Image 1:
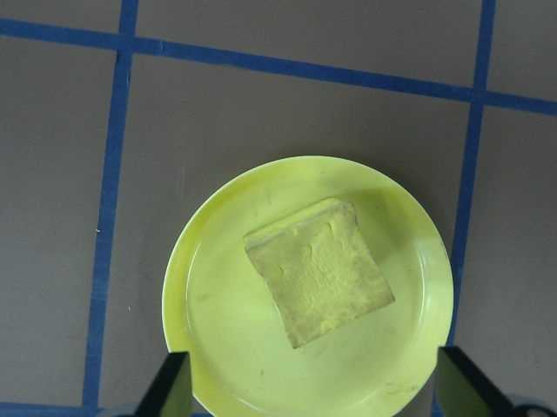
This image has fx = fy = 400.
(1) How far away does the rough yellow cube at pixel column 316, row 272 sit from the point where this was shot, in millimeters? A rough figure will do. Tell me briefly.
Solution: About 209 millimeters from the camera.
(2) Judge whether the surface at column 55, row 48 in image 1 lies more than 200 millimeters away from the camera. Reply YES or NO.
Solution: YES.
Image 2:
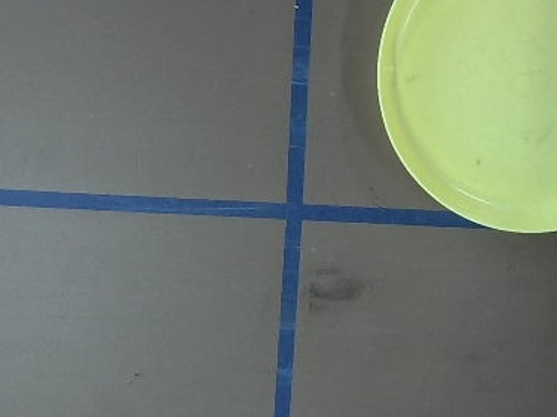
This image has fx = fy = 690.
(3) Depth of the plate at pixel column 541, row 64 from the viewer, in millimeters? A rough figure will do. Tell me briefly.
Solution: Looks like 390 millimeters.
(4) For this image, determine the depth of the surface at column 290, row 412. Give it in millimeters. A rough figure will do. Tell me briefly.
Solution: Close to 443 millimeters.
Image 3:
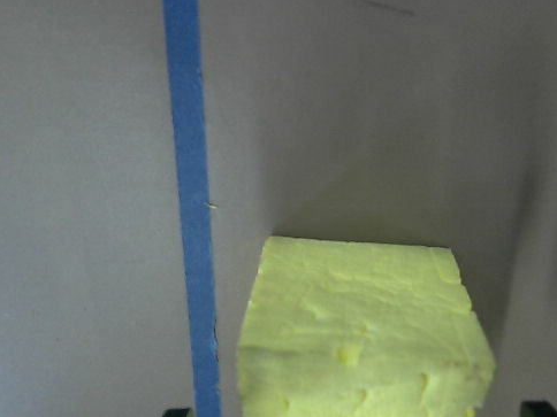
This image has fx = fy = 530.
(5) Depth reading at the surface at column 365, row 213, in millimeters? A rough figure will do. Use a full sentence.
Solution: The camera is 172 millimeters from the surface at column 365, row 213.
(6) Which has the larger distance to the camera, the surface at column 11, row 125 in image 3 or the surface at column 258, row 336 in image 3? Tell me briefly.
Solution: The surface at column 11, row 125 in image 3 is deeper.
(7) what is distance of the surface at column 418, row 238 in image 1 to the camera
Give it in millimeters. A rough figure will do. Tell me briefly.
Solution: About 267 millimeters from the camera.
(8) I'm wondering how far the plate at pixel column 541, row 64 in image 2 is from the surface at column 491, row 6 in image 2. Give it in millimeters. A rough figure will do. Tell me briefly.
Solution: 45 millimeters
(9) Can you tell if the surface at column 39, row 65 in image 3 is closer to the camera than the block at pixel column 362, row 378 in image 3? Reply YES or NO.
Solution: NO.
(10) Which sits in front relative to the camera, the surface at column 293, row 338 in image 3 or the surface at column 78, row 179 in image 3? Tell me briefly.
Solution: The surface at column 293, row 338 in image 3.
